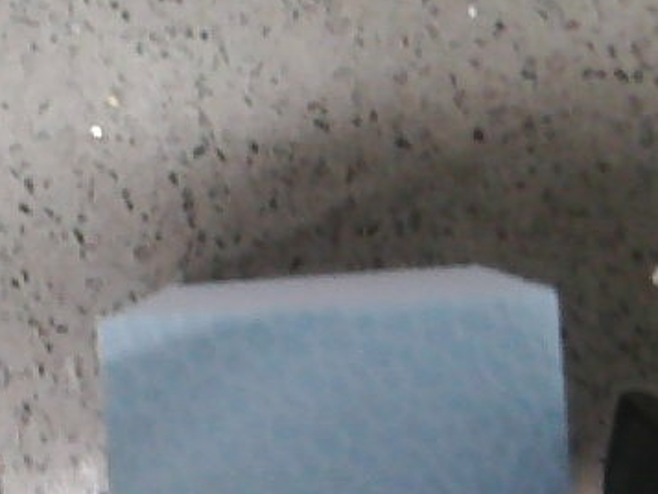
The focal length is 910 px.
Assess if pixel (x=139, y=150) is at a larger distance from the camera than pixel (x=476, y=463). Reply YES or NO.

YES

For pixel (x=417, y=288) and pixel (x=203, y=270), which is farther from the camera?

pixel (x=203, y=270)

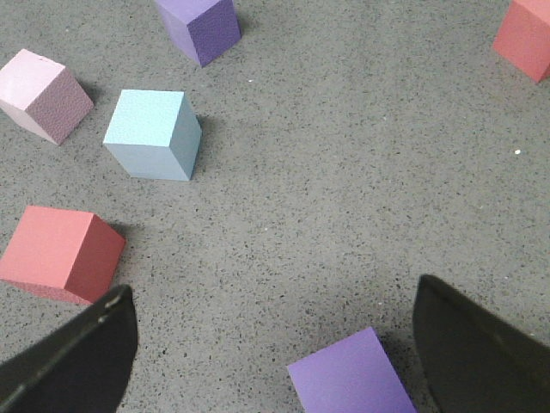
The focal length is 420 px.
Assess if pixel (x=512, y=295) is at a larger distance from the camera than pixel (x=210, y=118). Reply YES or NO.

NO

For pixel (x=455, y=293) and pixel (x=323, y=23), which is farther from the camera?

pixel (x=323, y=23)

